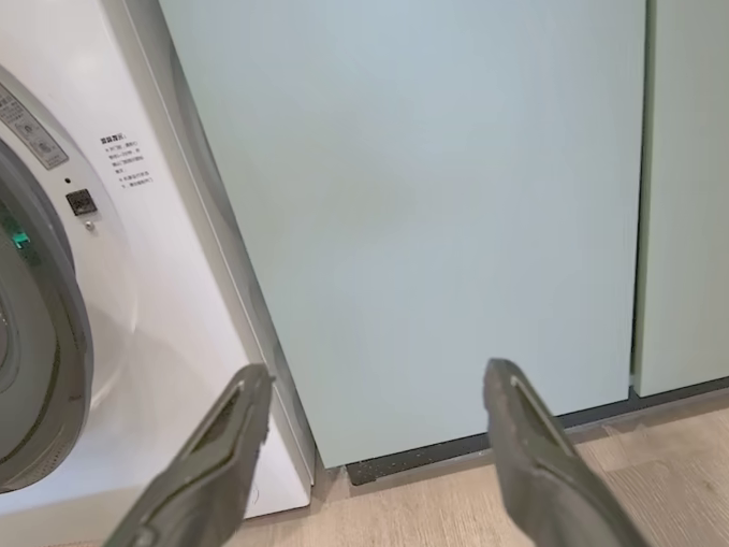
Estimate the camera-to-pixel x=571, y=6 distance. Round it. about 47 centimeters
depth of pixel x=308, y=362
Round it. about 60 centimeters
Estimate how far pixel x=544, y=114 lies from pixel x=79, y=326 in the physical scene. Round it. about 49 centimeters
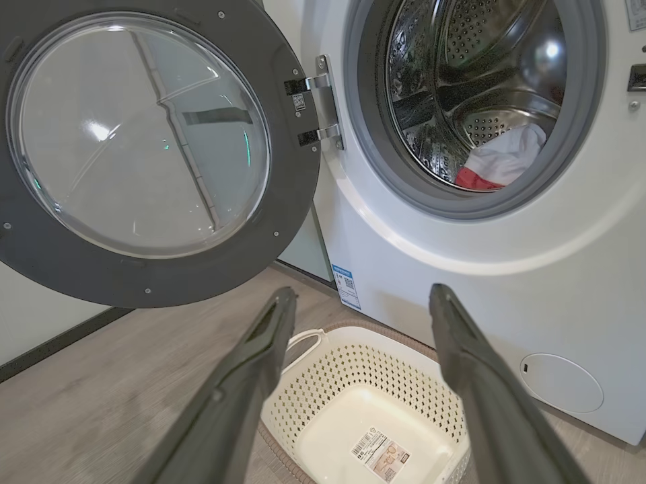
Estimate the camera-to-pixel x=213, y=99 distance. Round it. about 44 centimeters
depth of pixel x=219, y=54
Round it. about 42 centimeters
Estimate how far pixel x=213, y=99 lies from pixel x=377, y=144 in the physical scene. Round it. about 24 centimeters
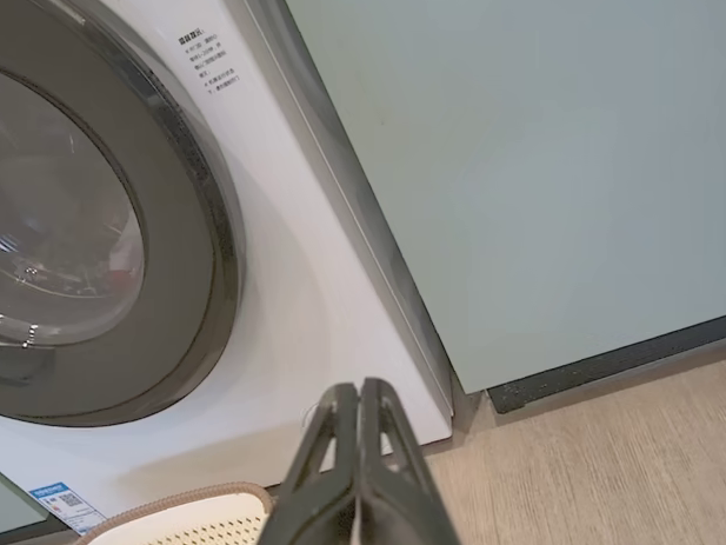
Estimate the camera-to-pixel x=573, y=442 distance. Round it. about 65 centimeters
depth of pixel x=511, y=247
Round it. about 56 centimeters
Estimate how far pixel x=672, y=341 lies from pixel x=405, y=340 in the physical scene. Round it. about 29 centimeters
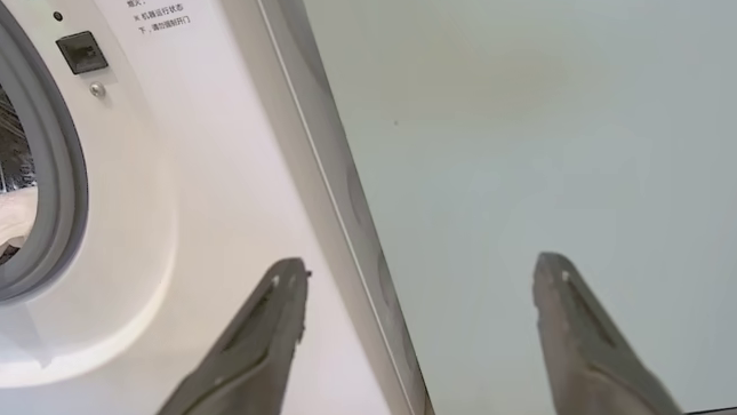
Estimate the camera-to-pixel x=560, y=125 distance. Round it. about 32 centimeters
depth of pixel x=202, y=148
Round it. about 34 centimeters
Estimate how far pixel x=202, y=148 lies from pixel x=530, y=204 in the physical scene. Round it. about 21 centimeters
